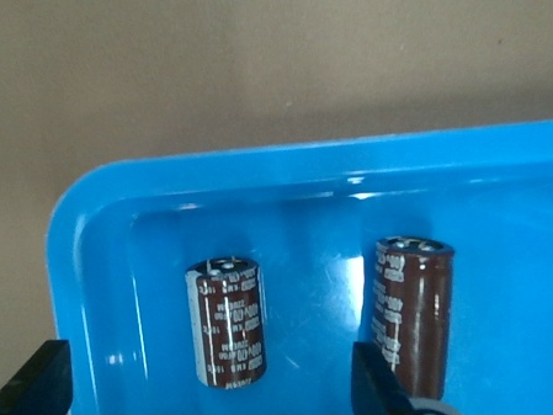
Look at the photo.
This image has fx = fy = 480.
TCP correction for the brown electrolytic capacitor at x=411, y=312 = right 2.9 inches; up 0.5 inches
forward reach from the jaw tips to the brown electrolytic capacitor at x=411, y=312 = 0.7 inches
